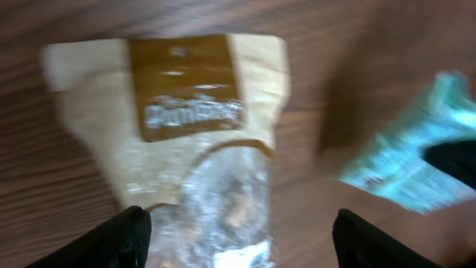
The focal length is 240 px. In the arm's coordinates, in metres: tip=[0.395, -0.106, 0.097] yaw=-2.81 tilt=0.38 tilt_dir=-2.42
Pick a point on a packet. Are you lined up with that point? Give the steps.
Packet: at (169, 103)
Where the gripper would land: (198, 152)
Gap right in the image ≈ -0.016 m
Gap up in the image ≈ 0.034 m
Image right, in the arm's axes = (cos(yaw), sin(yaw)) = (cos(-2.81), sin(-2.81)) = (-0.946, -0.326)
Image up, in the arm's axes = (-sin(yaw), cos(yaw)) = (0.326, -0.946)
Move = gap right × image right + gap up × image up = -0.016 × (-0.946, -0.326) + 0.034 × (0.326, -0.946) = (0.026, -0.027) m
New position = tip + move = (0.395, -0.106) + (0.026, -0.027) = (0.421, -0.133) m
Length of the move = √(0.026² + (-0.027)²) = 0.037 m
Lined up (within 0.02 m)? 0.037 ≥ 0.02, so no
